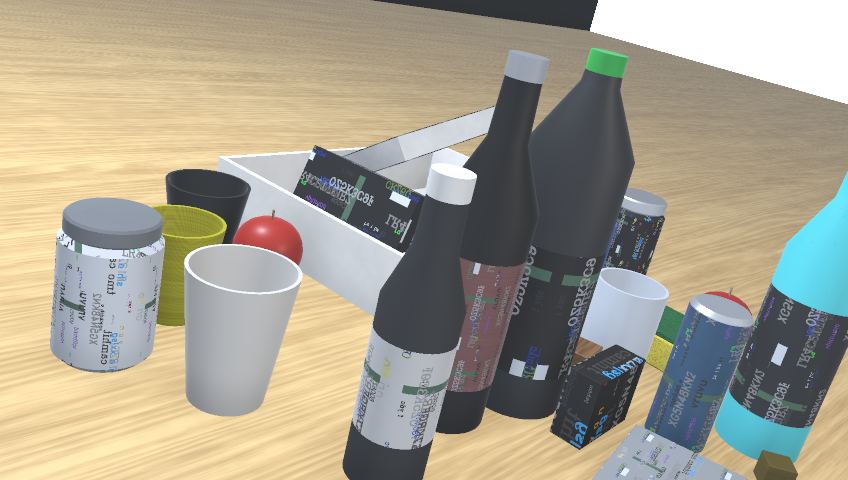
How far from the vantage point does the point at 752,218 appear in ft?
5.13

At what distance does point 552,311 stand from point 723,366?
0.487ft

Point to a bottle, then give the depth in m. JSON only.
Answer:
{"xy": [413, 340], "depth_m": 0.521}

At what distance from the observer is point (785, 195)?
1.84 metres

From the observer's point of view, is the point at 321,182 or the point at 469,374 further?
the point at 321,182

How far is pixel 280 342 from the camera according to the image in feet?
2.00

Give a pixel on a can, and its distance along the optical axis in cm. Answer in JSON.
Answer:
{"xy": [699, 370], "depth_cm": 66.9}

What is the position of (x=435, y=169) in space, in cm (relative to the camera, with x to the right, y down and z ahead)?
(0.7, -4.4, 50.7)

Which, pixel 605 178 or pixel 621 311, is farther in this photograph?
pixel 621 311

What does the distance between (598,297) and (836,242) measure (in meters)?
0.22

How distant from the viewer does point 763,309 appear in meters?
0.71

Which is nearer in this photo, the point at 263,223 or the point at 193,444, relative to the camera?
the point at 193,444

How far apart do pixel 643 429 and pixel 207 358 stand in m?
0.36

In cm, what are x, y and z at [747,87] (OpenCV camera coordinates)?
(170.1, -80.2, 425.3)

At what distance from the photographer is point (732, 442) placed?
0.73 m

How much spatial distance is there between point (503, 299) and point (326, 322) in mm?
231

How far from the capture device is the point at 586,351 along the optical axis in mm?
762

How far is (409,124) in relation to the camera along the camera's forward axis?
66.08 inches

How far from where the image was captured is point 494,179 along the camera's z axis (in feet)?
1.93
